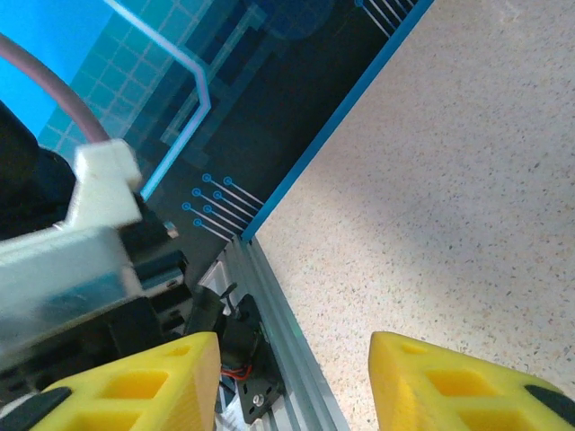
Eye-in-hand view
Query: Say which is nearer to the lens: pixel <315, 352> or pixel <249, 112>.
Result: Pixel <315, 352>.
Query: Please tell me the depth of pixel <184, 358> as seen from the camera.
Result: 7.5 centimeters.
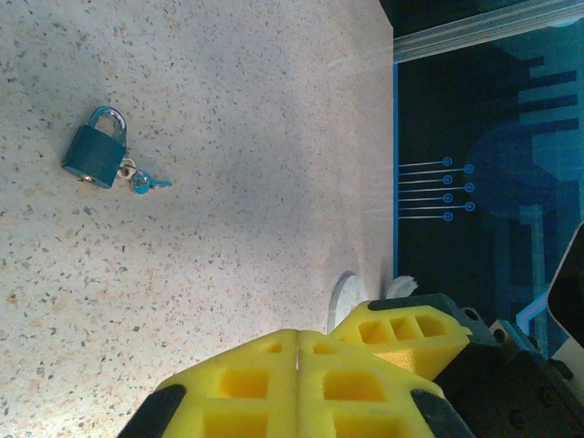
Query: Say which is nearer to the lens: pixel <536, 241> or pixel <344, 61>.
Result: Pixel <344, 61>.
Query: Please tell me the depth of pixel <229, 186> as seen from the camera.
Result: 28.2 centimeters.
